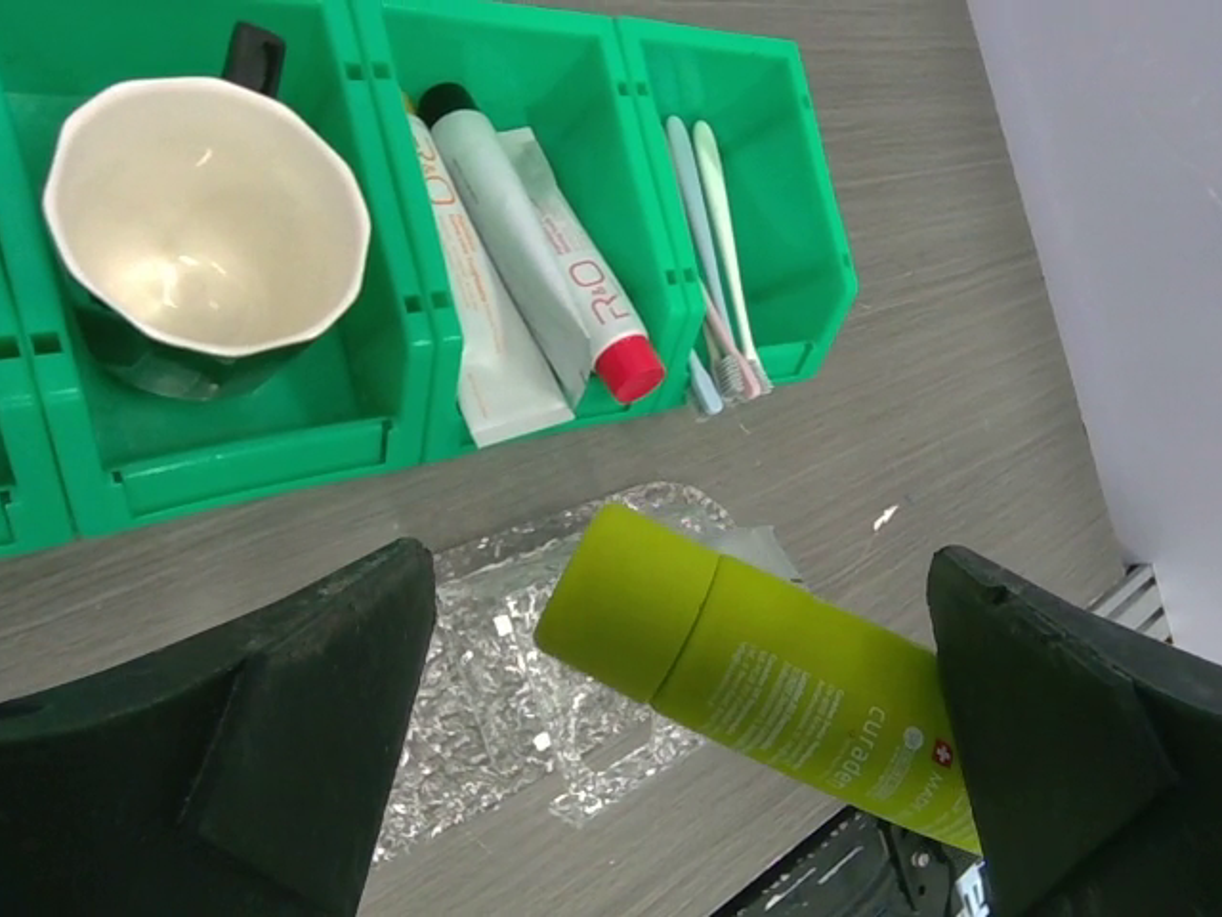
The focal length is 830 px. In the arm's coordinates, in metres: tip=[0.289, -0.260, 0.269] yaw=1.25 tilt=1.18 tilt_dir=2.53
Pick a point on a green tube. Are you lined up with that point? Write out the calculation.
Green tube: pixel (711, 640)
Going straight down, the gripper lands at: (677, 562)
Gap right in the image ≈ -0.010 m (measured parallel to the ground, though from here the point appears right of the landing spot)
Gap up in the image ≈ -0.014 m
Image right, in the arm's axes = (cos(yaw), sin(yaw)) = (cos(1.25), sin(1.25)) = (0.315, 0.949)
Image up, in the arm's axes = (-sin(yaw), cos(yaw)) = (-0.949, 0.315)
Move = gap right × image right + gap up × image up = -0.010 × (0.315, 0.949) + (-0.014) × (-0.949, 0.315) = (0.010, -0.014) m
Goal = tip + move = (0.289, -0.260) + (0.010, -0.014) = (0.299, -0.274) m
Length of the move = √(0.010² + (-0.014)²) = 0.017 m
Lined up (within 0.02 m)? 0.017 < 0.02, so yes
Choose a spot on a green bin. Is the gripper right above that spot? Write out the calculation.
Green bin: pixel (237, 453)
Going straight down, the gripper lands at: (677, 562)
Gap right in the image ≈ -0.051 m
Gap up in the image ≈ 0.052 m
Image right, in the arm's axes = (cos(yaw), sin(yaw)) = (cos(1.25), sin(1.25)) = (0.315, 0.949)
Image up, in the arm's axes = (-sin(yaw), cos(yaw)) = (-0.949, 0.315)
Move = gap right × image right + gap up × image up = -0.051 × (0.315, 0.949) + 0.052 × (-0.949, 0.315) = (-0.065, -0.032) m
Goal = tip + move = (0.289, -0.260) + (-0.065, -0.032) = (0.224, -0.292) m
Length of the move = √((-0.065)² + (-0.032)²) = 0.072 m
Lined up (within 0.02 m)? 0.072 ≥ 0.02, so no
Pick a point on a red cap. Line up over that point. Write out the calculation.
Red cap: pixel (627, 363)
Going straight down, the gripper lands at: (677, 562)
Gap right in the image ≈ 0.093 m (measured parallel to the ground, though from here the point appears left of the landing spot)
Gap up in the image ≈ 0.106 m
Image right, in the arm's axes = (cos(yaw), sin(yaw)) = (cos(1.25), sin(1.25)) = (0.315, 0.949)
Image up, in the arm's axes = (-sin(yaw), cos(yaw)) = (-0.949, 0.315)
Move = gap right × image right + gap up × image up = 0.093 × (0.315, 0.949) + 0.106 × (-0.949, 0.315) = (-0.071, 0.122) m
Goal = tip + move = (0.289, -0.260) + (-0.071, 0.122) = (0.218, -0.138) m
Length of the move = √((-0.071)² + 0.122²) = 0.141 m
Already lined up (within 0.02 m)? 0.141 ≥ 0.02, so no
